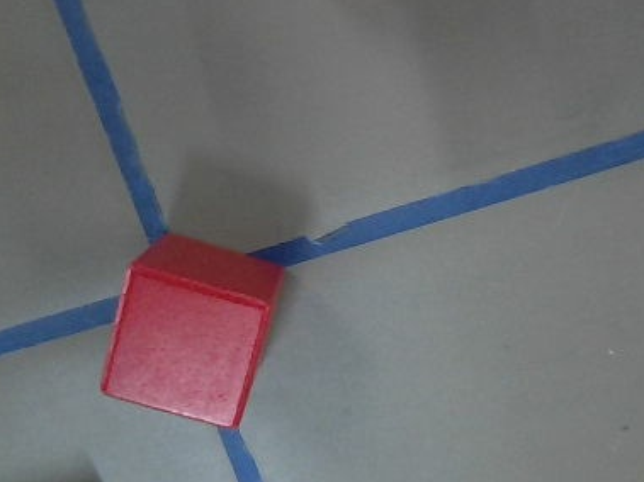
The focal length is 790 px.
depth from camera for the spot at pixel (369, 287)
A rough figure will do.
~0.30 m
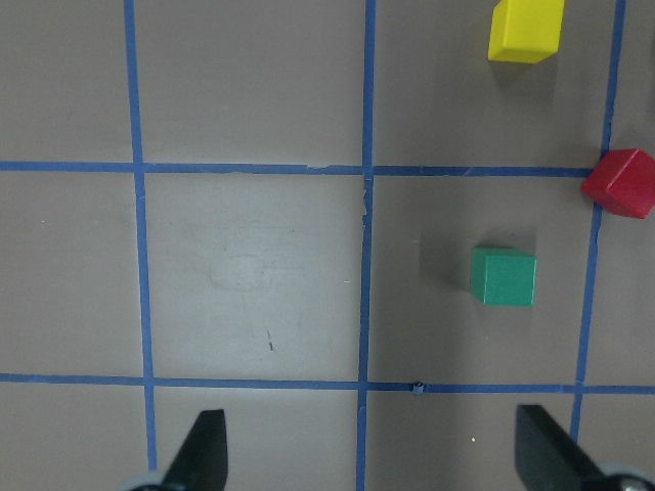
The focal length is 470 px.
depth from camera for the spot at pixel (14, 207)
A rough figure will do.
~0.51 m
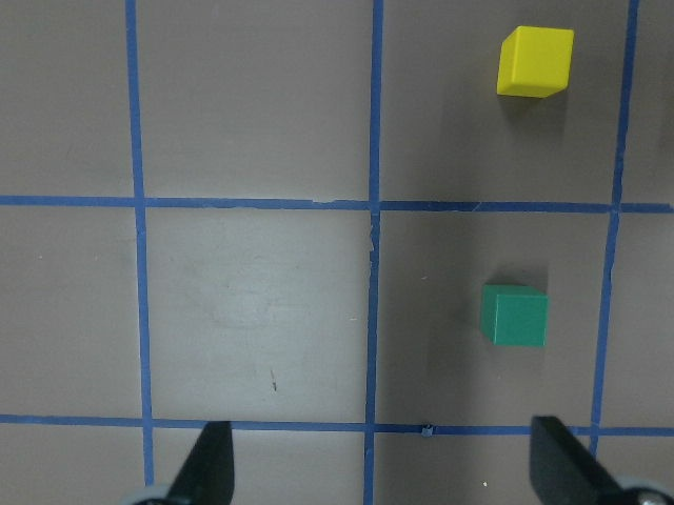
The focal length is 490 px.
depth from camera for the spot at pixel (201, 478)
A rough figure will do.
~0.12 m
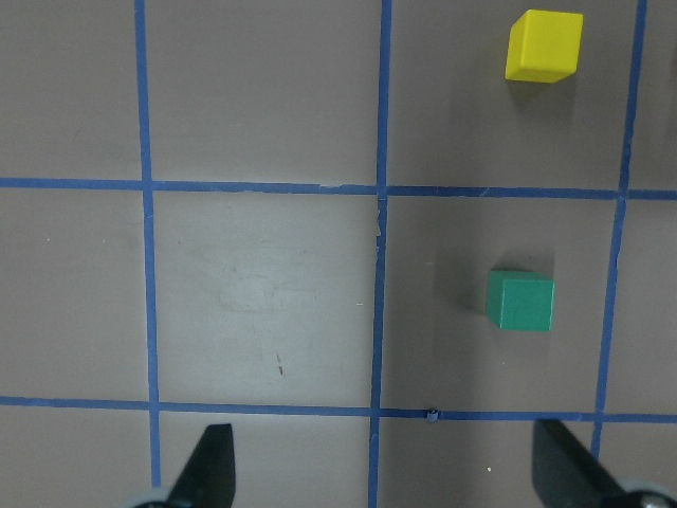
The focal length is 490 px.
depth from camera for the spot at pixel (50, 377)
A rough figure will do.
~0.53 m
